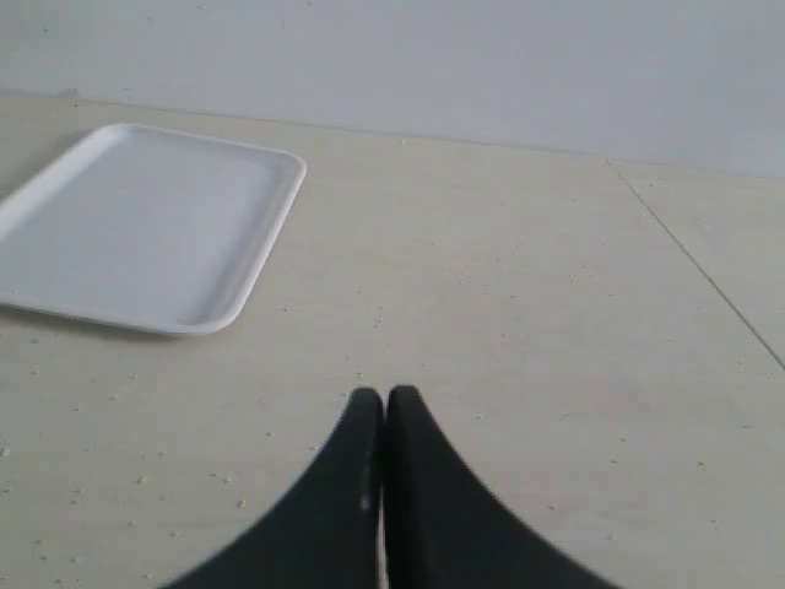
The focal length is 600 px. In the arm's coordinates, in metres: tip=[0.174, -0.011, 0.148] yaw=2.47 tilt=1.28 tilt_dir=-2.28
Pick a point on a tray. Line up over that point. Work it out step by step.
Tray: pixel (135, 221)
Where the gripper would land: below the picture
Error right in the picture: about -0.168 m
Error up in the picture: about 0.315 m
Picture right, in the arm's axes = (cos(yaw), sin(yaw)) = (cos(2.47), sin(2.47)) = (-0.783, 0.622)
Picture up, in the arm's axes = (-sin(yaw), cos(yaw)) = (-0.622, -0.783)
Move = error right * picture right + error up * picture up = -0.168 * (-0.783, 0.622) + 0.315 * (-0.622, -0.783) = (-0.064, -0.351) m
New position = tip + move = (0.174, -0.011) + (-0.064, -0.351) = (0.110, -0.362) m
Distance to move = sqrt((-0.064)^2 + (-0.351)^2) = 0.357 m
Lined up before moving (within 0.02 m)? 0.357 >= 0.02, so no
